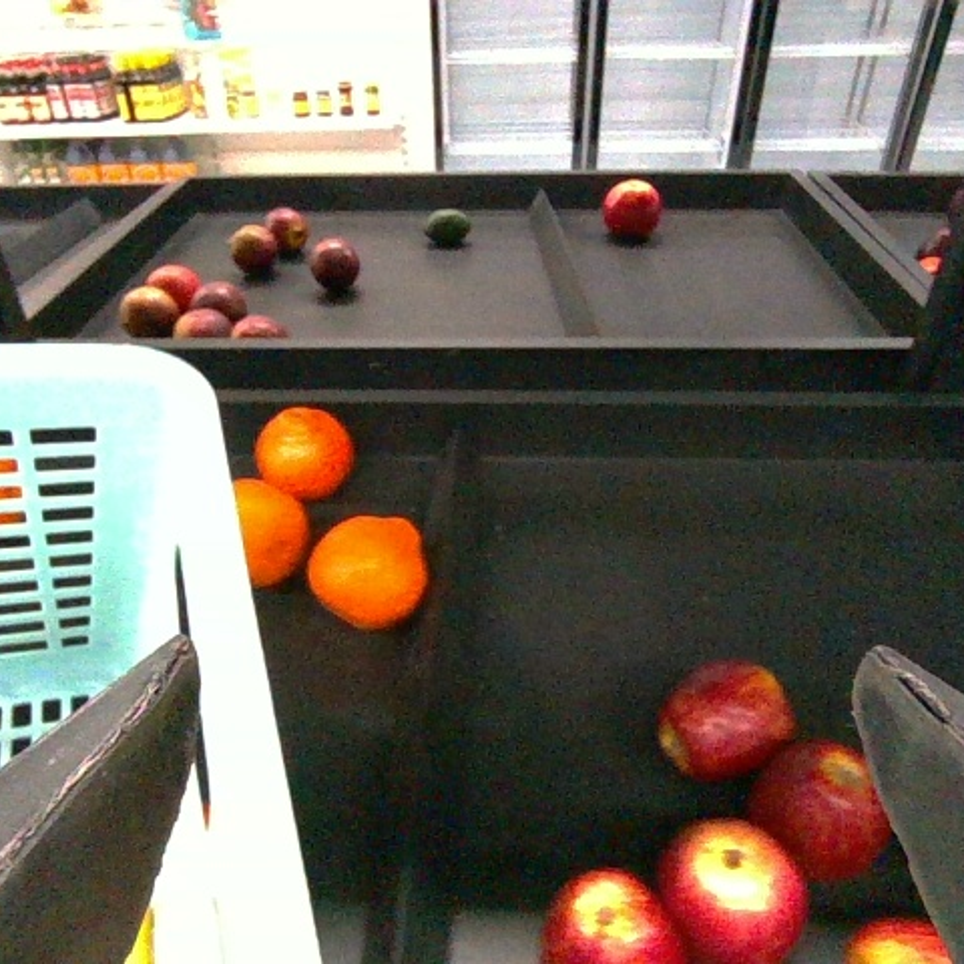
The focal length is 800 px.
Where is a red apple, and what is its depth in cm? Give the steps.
Pixel: (734, 892)
Edges: (661, 891), (806, 891)
Size in the image = 806 - 661 = 145 px
Real size ≈ 7.6 cm
Distance = focal length * real size / size in the image = 800 * 7.6 / 145 = 41.9 cm
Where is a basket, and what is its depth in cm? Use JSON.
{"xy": [15, 491], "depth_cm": 32.2}
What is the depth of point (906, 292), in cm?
97.2
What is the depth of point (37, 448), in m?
0.313
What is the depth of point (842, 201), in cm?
104.6
